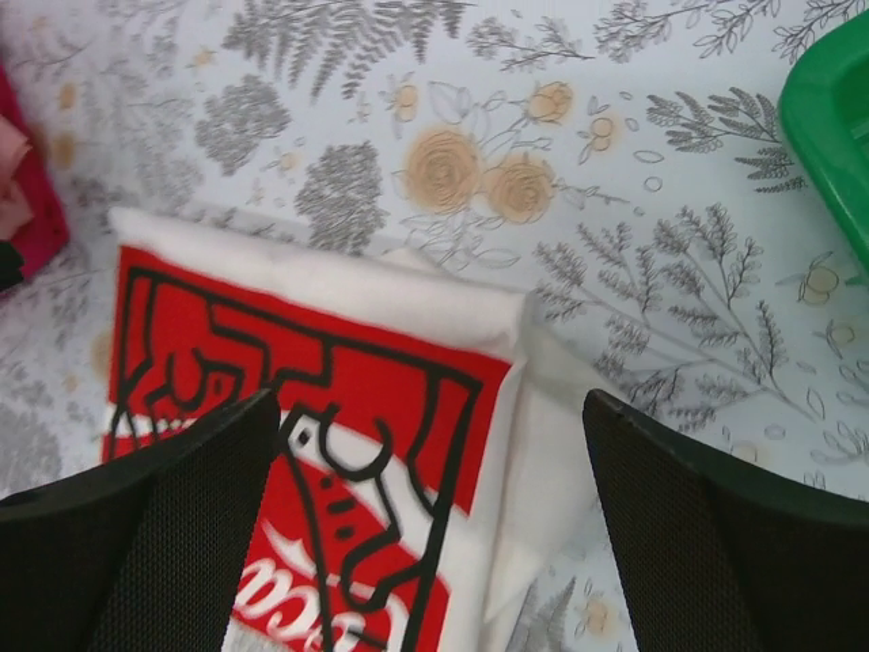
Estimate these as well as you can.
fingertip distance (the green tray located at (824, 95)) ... 13.0 cm
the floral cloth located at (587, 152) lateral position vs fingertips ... 6.5 cm right
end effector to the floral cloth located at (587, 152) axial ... 11.9 cm
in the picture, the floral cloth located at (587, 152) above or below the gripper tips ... above
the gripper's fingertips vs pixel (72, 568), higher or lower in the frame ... higher
